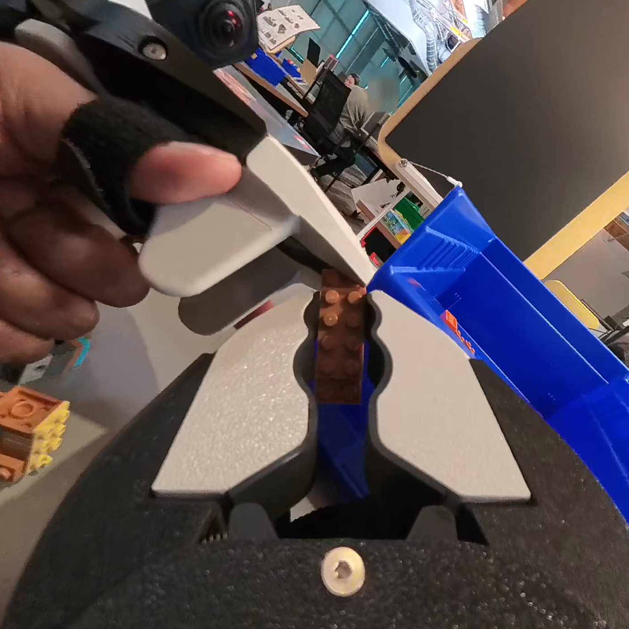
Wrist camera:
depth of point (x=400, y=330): 104 mm.
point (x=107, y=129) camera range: 101 mm.
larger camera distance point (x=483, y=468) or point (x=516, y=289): Point (x=516, y=289).
